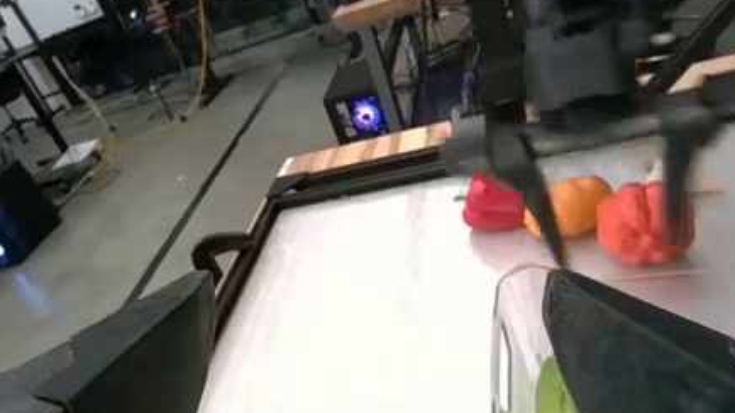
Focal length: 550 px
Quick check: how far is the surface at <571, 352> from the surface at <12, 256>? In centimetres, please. 347.6 cm
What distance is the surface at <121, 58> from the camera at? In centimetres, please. 440.4 cm
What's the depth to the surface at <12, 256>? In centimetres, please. 291.5 cm
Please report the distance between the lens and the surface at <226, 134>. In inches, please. 142.7 in
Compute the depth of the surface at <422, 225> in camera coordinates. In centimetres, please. 70.7 cm
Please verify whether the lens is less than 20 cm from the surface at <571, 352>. yes
